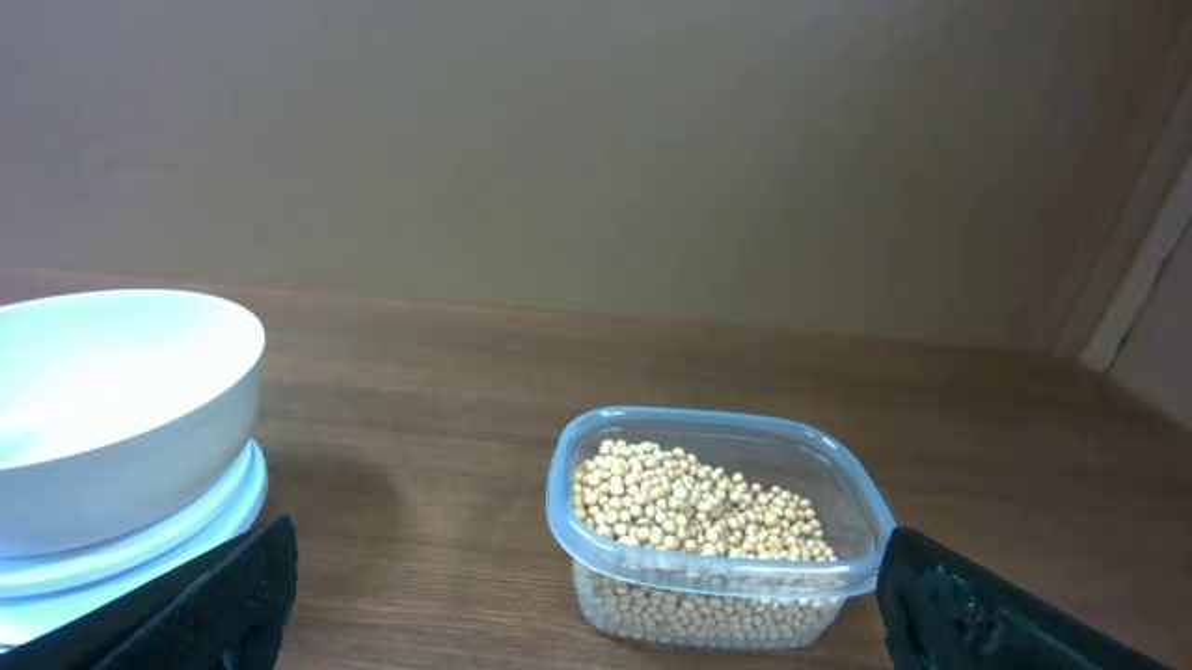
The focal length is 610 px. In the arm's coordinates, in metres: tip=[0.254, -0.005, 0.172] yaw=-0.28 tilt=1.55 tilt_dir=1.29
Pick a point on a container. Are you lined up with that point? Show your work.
Container: at (727, 603)
Where the gripper would land if lowered vertically: below the image
Offset right in the image ~ 0.072 m
Offset up in the image ~ 0.115 m
Image right, in the arm's axes = (cos(yaw), sin(yaw)) = (cos(-0.28), sin(-0.28)) = (0.961, -0.276)
Image up, in the arm's axes = (-sin(yaw), cos(yaw)) = (0.276, 0.961)
Move = offset right * image right + offset up * image up = 0.072 * (0.961, -0.276) + 0.115 * (0.276, 0.961) = (0.101, 0.091) m
Goal = tip + move = (0.254, -0.005) + (0.101, 0.091) = (0.355, 0.086) m
Length of the move = sqrt(0.101**2 + 0.091**2) = 0.136 m
Lined up (within 0.02 m)? 0.136 >= 0.02, so no
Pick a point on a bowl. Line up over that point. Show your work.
Bowl: at (131, 363)
Where the gripper would land if lowered vertically: below the image
Offset right in the image ~ -0.263 m
Offset up in the image ~ 0.239 m
Image right, in the arm's axes = (cos(yaw), sin(yaw)) = (cos(-0.28), sin(-0.28)) = (0.961, -0.276)
Image up, in the arm's axes = (-sin(yaw), cos(yaw)) = (0.276, 0.961)
Move = offset right * image right + offset up * image up = -0.263 * (0.961, -0.276) + 0.239 * (0.276, 0.961) = (-0.187, 0.302) m
Goal = tip + move = (0.254, -0.005) + (-0.187, 0.302) = (0.067, 0.297) m
Length of the move = sqrt((-0.187)**2 + 0.302**2) = 0.355 m
Lined up before moving (within 0.02 m)? 0.355 >= 0.02, so no
